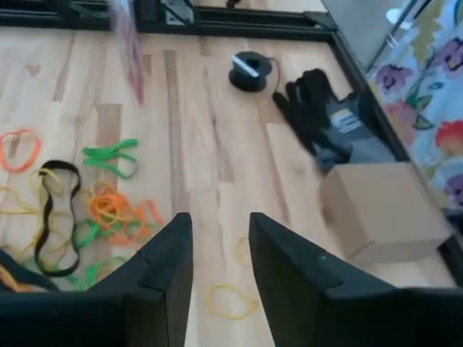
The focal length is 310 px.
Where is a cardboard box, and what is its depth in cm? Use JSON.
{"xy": [391, 226], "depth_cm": 34.7}
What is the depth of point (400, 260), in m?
0.374
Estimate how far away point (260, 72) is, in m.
0.508
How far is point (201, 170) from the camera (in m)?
0.427
